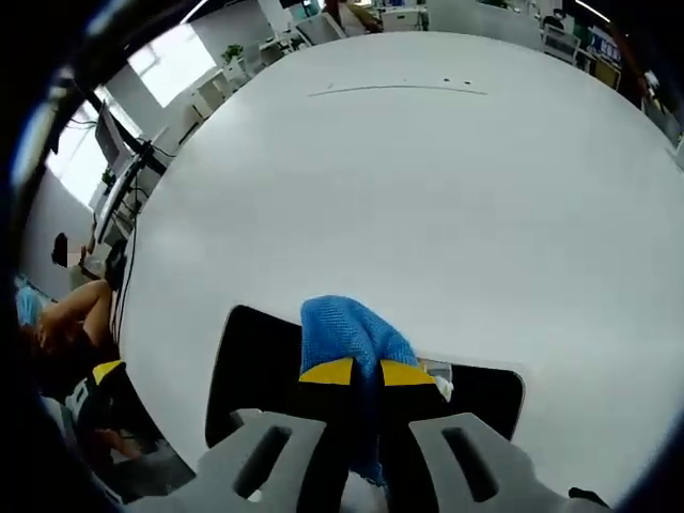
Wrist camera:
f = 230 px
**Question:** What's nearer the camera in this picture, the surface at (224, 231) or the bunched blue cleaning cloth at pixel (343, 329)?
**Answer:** The bunched blue cleaning cloth at pixel (343, 329).

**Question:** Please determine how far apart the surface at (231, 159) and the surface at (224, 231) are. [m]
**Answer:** Roughly 0.15 m.

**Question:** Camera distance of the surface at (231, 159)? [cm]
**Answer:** Roughly 28 cm.

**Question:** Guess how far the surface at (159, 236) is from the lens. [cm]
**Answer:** Roughly 28 cm.

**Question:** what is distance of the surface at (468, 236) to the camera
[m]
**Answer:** Roughly 0.15 m.

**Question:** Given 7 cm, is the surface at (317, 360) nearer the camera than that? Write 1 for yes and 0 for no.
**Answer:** 0

